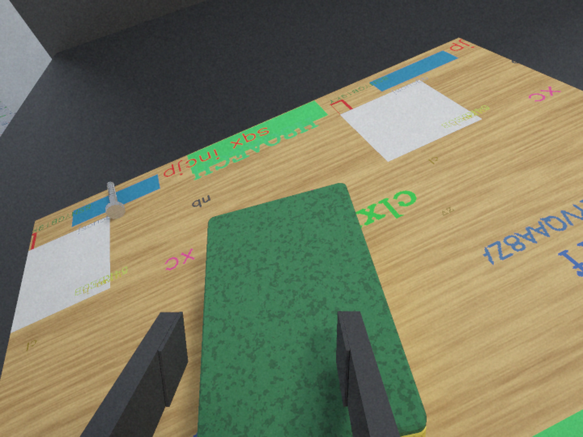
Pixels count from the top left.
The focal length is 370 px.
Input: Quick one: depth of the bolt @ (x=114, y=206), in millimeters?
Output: Looks like 249 millimeters.
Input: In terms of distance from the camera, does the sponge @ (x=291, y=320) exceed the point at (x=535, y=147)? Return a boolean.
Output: False
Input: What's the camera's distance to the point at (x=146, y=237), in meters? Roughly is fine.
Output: The camera is 0.24 meters from the point at (x=146, y=237).
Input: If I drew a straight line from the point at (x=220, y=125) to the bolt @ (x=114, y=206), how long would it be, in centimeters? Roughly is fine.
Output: Around 11 centimeters, point to point.
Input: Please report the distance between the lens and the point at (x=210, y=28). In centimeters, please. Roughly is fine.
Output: Close to 48 centimeters.
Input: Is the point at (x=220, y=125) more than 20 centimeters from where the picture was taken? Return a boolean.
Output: True
